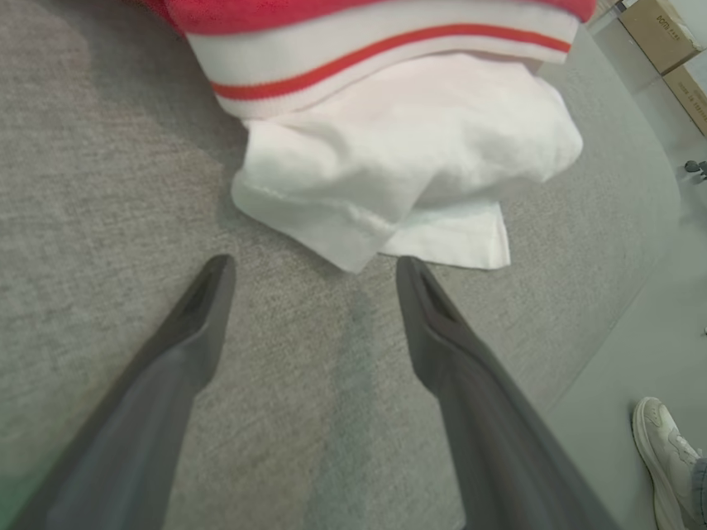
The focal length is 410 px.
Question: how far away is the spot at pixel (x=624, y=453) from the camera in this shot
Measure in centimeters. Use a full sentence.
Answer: The camera sees the spot at pixel (x=624, y=453) at a depth of 79.3 cm.

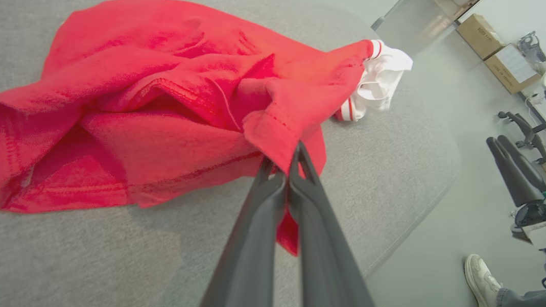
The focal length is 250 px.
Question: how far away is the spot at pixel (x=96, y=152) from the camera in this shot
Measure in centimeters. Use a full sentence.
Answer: The camera sees the spot at pixel (x=96, y=152) at a depth of 18.1 cm.

